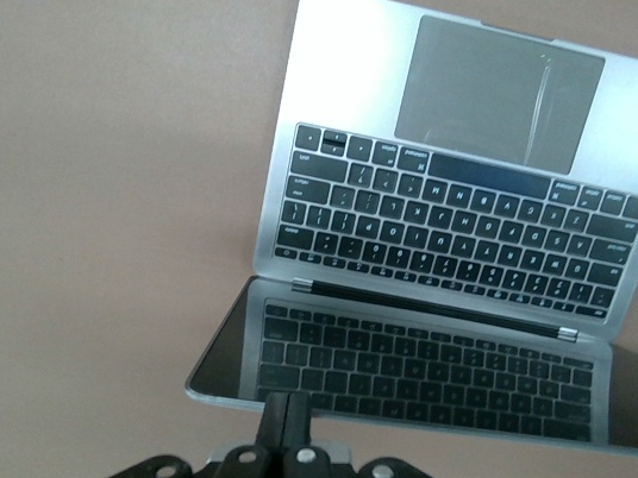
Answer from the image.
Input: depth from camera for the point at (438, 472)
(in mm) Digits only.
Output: 403
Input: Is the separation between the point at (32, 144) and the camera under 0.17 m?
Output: no
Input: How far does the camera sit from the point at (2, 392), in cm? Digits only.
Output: 38
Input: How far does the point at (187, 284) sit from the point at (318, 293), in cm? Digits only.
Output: 10
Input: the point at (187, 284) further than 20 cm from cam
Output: yes
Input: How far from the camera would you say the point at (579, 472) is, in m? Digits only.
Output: 0.41
